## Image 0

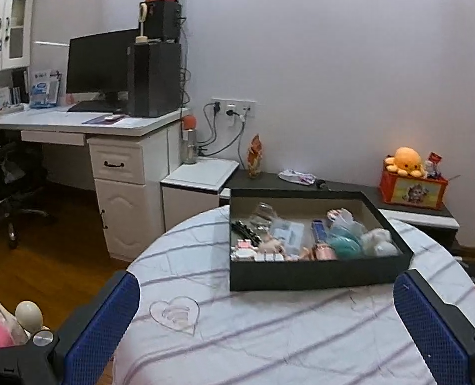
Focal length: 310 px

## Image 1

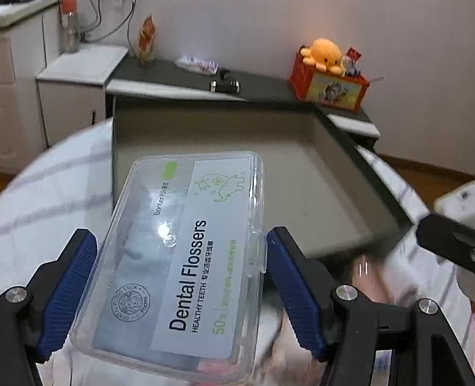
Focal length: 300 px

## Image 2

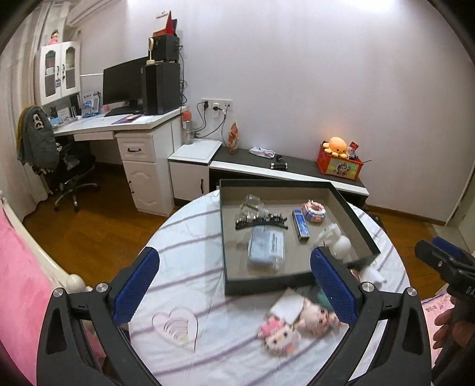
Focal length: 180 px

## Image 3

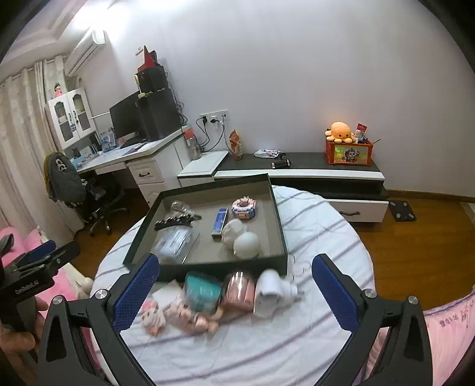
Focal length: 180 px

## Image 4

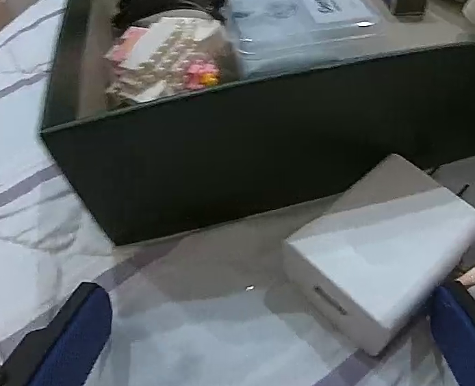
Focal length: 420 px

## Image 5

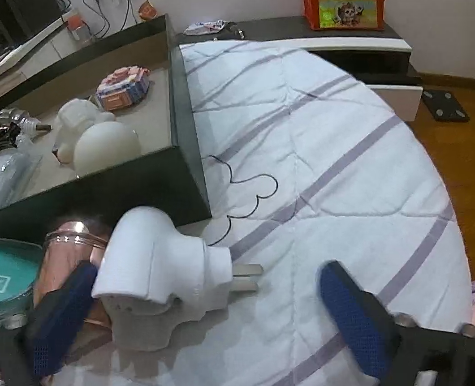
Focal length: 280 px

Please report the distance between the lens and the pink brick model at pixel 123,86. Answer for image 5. 0.7 feet or so.
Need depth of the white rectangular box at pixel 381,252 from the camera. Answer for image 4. The camera is 0.3 feet from the white rectangular box at pixel 381,252.
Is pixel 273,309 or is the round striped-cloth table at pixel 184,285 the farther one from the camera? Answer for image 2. My answer is the round striped-cloth table at pixel 184,285.
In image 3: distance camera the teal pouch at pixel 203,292 The teal pouch at pixel 203,292 sits about 0.7 feet away.
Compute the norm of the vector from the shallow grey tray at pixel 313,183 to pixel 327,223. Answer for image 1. Around 0.2 feet.
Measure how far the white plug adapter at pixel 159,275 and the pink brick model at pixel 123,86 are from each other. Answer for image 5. It's about 0.6 feet.
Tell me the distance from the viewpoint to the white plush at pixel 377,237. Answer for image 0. About 1.5 feet.
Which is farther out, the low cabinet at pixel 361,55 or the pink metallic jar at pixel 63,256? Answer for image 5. The low cabinet is the farther one.
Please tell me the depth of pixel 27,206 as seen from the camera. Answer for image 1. Close to 0.8 feet.
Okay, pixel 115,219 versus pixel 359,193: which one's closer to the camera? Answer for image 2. The closer one is pixel 359,193.
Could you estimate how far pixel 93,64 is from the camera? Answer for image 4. Close to 0.5 feet.
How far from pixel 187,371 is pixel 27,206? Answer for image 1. That's roughly 0.8 feet.
